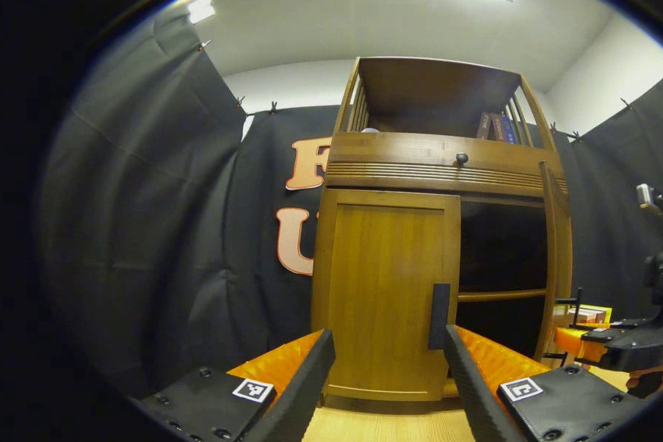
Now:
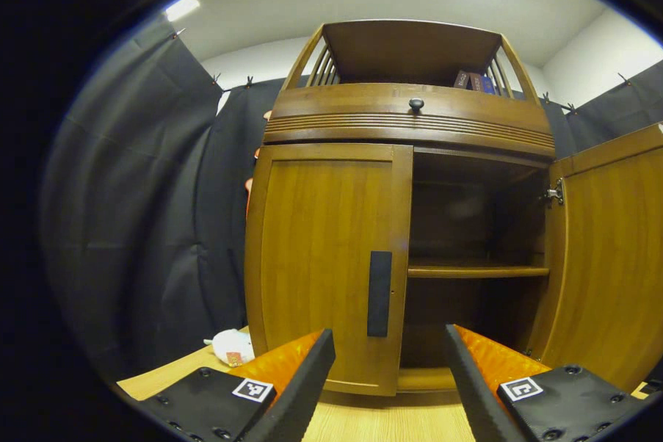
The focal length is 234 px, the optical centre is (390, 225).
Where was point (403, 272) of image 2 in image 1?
[454, 298]
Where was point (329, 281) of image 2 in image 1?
[393, 309]
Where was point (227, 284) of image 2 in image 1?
[255, 308]
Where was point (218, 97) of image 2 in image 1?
[242, 121]
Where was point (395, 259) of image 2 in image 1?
[451, 289]
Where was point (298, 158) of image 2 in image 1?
[362, 204]
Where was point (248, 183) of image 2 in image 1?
[284, 214]
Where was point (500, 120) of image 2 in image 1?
[526, 170]
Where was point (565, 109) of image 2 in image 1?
[571, 138]
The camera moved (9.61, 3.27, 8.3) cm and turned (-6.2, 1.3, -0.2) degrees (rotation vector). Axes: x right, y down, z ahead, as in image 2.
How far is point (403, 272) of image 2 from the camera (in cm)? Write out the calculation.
In image 1: (454, 298)
Lens distortion: too large to triangulate
Depth by eye ≈ 36.7 cm
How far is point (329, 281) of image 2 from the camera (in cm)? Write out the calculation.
In image 1: (393, 309)
Lens distortion: too large to triangulate
Depth by eye ≈ 36.8 cm
